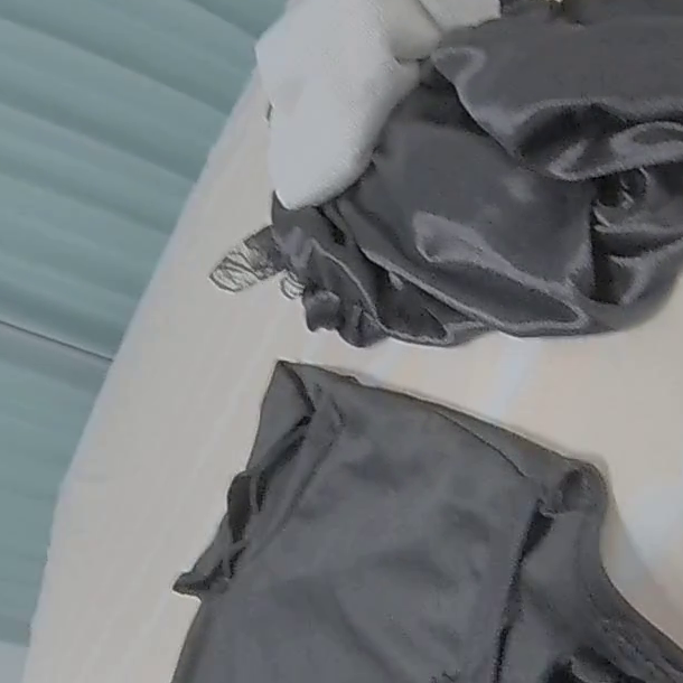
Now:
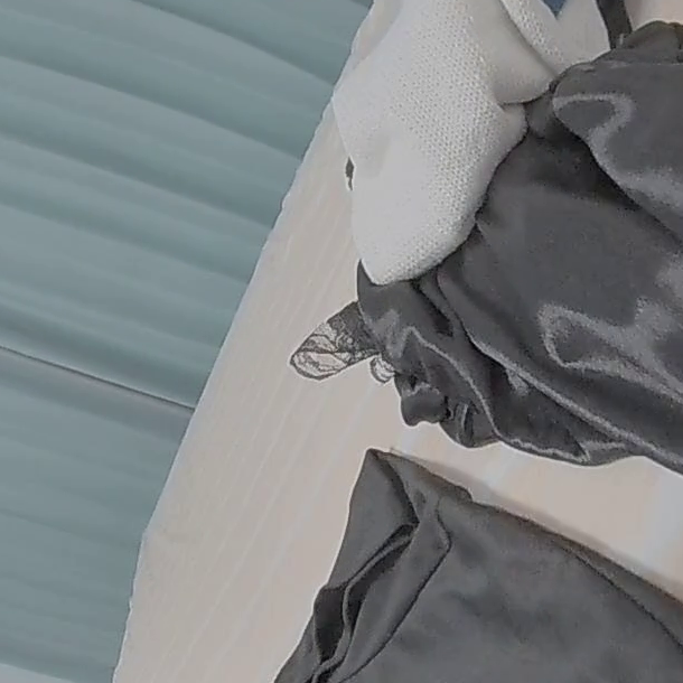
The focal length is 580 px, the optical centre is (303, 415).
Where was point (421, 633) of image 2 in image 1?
[318, 503]
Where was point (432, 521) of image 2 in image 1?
[328, 407]
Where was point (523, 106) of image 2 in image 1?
[417, 62]
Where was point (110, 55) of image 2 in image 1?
[42, 0]
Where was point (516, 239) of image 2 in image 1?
[399, 165]
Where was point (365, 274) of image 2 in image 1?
[277, 201]
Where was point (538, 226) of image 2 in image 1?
[416, 155]
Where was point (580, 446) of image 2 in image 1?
[444, 329]
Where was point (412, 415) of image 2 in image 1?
[314, 322]
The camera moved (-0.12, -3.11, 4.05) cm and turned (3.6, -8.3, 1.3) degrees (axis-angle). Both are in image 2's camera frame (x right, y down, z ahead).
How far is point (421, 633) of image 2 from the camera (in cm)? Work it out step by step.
In image 1: (318, 503)
Lens distortion: too large to triangulate
Depth ≈ 22.1 cm
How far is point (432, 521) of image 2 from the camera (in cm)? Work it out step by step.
In image 1: (328, 407)
Lens distortion: small
Corrected for the turn = (328, 407) rotated by (-3.6, 8.3, -1.3) degrees = (414, 442)
Shift in y = 442 − 521 = -79 px
Pixels from centre = 442 − 415 = 27 px
Depth = (focal length × move down − pixels from centre × move ahead) ÷ shift = (580 × (-3.11) − 27 × 4.05) ÷ (-79) = (-1803.8 − 109.35) ÷ (-79) = -1913.15 ÷ (-79) = 24.2 cm
